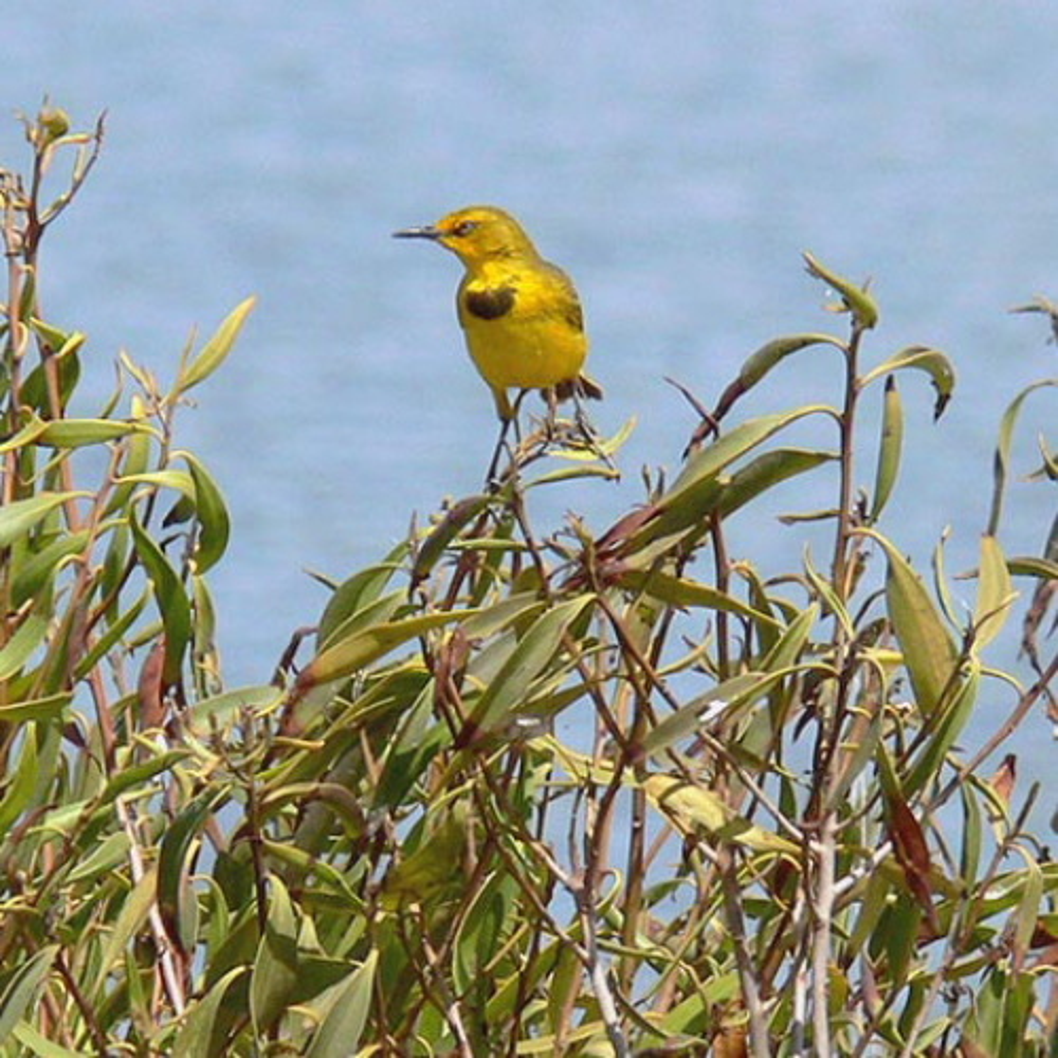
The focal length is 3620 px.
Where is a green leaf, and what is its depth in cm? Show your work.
Location: (709, 472)
Endpoints: (631, 544), (824, 405)
Apparent size = √((824 − 631)² + (544 − 405)²) = 238 px
Real size ≈ 7.3 cm
Depth = focal length × real size ÷ apparent size = 3620 × 7.3 ÷ 238 = 111.0 cm
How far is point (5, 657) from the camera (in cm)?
118.6
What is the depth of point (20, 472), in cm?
124.8
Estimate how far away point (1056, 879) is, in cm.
115.9
